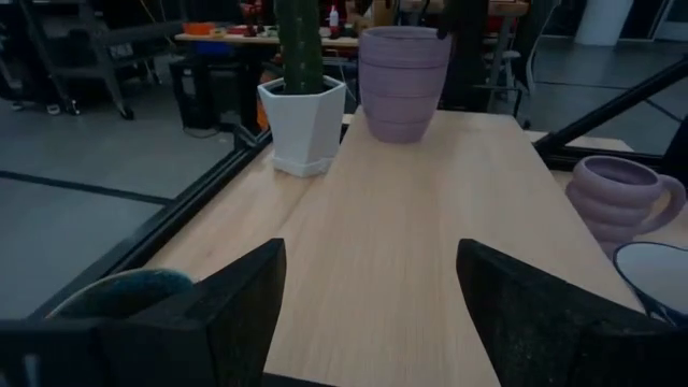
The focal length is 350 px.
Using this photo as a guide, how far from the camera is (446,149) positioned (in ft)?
1.167

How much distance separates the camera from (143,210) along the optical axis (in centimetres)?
195.8

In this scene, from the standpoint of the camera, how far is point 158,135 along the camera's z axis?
9.245ft

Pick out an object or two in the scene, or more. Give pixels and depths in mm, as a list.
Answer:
- cactus (302, 119): 536 mm

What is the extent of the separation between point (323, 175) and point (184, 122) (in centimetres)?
282.4

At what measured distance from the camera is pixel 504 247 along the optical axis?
8.97 inches

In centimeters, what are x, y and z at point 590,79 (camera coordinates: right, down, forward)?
(260.5, -125.4, 366.8)

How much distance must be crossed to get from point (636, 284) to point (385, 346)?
0.216 metres

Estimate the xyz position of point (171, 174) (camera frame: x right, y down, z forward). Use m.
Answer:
(-1.159, -0.147, 2.300)

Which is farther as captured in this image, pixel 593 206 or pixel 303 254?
pixel 593 206

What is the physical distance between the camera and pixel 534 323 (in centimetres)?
7.1

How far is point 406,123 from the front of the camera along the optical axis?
36.4 cm

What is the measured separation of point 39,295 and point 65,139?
1.831 meters

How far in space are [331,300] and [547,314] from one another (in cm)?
13.5

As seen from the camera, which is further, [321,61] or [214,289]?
[321,61]

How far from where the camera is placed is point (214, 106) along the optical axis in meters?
2.885

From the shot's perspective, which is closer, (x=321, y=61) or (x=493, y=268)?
(x=493, y=268)

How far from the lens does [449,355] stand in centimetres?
16.1
